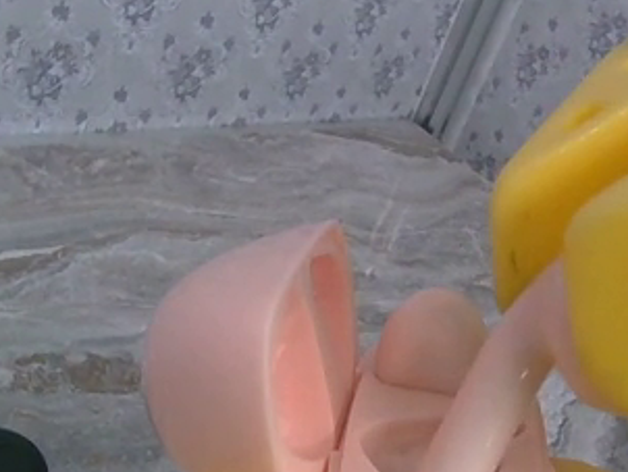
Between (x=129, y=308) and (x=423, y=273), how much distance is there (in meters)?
0.22

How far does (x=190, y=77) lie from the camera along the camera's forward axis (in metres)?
0.67

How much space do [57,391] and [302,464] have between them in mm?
360

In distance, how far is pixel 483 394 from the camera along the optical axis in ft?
0.22

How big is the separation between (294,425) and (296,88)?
69.3 cm

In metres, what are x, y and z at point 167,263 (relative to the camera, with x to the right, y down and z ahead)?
(-0.087, 0.016, 0.513)

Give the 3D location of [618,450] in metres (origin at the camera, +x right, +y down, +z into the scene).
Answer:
(0.192, 0.135, 0.497)

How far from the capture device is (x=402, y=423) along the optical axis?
0.08 metres

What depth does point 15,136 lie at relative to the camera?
0.60 m

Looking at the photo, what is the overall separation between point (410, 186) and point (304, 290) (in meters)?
0.64

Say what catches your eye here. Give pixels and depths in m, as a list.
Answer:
- earbud (477, 406): 0.068 m

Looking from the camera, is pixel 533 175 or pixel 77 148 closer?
pixel 533 175

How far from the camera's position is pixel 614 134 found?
7.1cm

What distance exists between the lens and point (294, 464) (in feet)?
0.23

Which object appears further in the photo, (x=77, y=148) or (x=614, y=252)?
(x=77, y=148)

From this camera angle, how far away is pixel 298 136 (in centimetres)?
71.7

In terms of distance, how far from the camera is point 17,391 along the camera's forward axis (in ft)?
1.31

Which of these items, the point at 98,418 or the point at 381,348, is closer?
the point at 381,348
